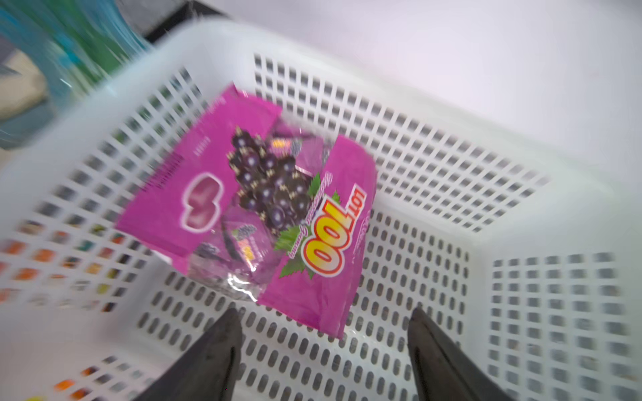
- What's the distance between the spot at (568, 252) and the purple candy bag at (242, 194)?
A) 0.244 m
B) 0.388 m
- A
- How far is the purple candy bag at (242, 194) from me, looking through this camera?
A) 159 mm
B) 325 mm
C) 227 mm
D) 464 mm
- A
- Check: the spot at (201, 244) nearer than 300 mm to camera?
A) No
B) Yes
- B
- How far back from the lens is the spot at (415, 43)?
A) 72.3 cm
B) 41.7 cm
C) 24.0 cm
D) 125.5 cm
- C
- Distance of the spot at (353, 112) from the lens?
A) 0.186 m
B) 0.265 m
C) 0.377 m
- A
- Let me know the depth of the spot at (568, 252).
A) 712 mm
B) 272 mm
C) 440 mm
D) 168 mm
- D
